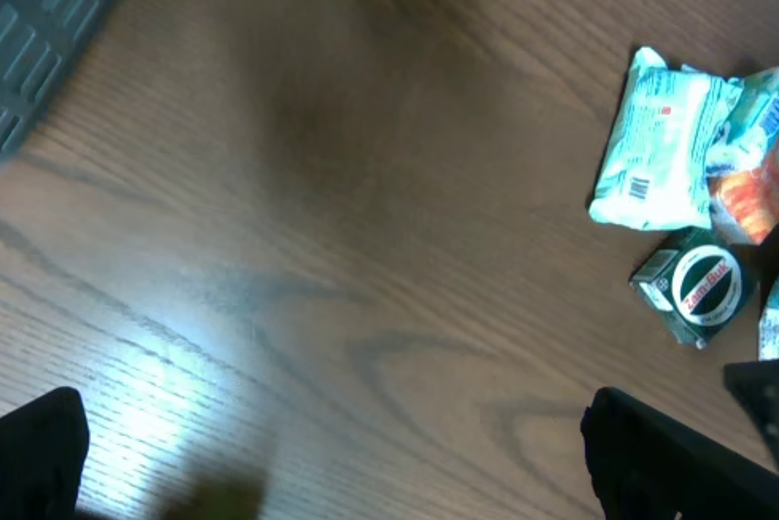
pointing at the teal packet located at (778,93): required horizontal and vertical move
Slide 28.9 centimetres to the right and 1.0 centimetres up.
Please tell me the depth of the round logo located at (706,274) as seen from the camera.
That's 35.4 centimetres.
do i go right to grab the round logo located at (706,274)? Reply YES or NO.
YES
Determine if the end effector, advanced 10 centimetres along its pointing direction, would still be short of the teal packet located at (778,93). Reply YES or NO.
YES
